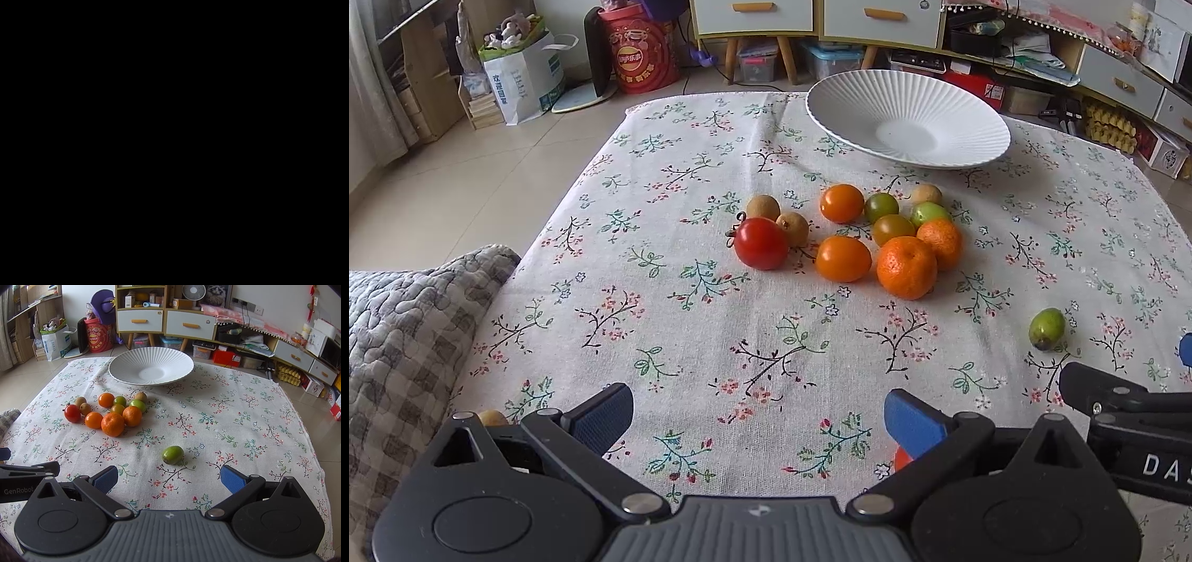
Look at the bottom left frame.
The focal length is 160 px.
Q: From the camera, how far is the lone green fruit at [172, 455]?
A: 22.8 centimeters
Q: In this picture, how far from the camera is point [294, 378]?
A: 111.2 centimeters
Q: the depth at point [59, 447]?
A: 24.1 centimeters
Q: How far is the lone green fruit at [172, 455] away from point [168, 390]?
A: 17.8 centimeters
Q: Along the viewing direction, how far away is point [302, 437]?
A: 28.6 centimeters
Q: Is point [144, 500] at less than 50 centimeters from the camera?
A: Yes
